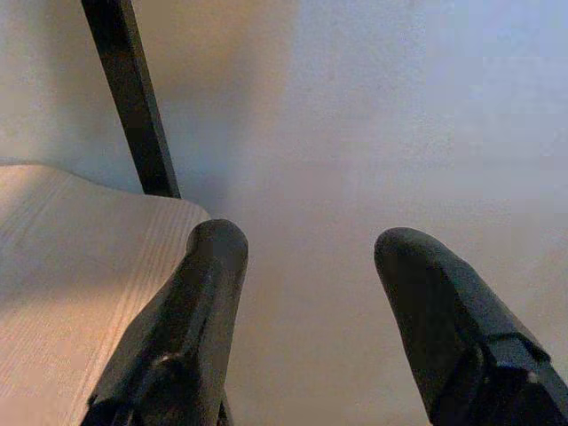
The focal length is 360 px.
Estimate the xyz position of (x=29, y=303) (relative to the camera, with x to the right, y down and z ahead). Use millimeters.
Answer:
(-153, 54, 214)

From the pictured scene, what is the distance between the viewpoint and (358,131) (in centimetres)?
29.3

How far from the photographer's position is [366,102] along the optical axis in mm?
277

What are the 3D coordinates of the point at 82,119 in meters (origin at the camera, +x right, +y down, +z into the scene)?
(-0.158, -0.072, 0.278)

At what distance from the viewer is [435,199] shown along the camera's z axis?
34.1 centimetres

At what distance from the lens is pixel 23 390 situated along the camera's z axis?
0.177m

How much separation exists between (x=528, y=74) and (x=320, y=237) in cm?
21.9

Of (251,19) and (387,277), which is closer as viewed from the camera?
(387,277)

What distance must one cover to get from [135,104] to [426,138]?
0.731ft

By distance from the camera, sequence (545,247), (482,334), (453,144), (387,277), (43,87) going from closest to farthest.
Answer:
(482,334) → (387,277) → (43,87) → (453,144) → (545,247)

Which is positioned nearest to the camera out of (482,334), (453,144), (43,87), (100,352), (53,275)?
(482,334)

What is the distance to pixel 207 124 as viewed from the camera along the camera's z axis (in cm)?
28.3

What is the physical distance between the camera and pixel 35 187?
11.57 inches

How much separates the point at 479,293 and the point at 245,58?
230mm

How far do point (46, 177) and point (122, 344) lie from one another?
0.301 meters

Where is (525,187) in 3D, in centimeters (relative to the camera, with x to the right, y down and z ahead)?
(22.2, -2.3, 33.4)

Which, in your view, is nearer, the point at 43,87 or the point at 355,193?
the point at 43,87

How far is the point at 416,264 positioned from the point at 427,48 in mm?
220

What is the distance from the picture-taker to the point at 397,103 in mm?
278

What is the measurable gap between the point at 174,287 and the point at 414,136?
0.271m

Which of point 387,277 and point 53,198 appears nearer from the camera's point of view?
point 387,277

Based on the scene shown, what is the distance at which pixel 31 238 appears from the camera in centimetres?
25.4

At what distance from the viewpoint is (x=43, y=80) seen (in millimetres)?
259
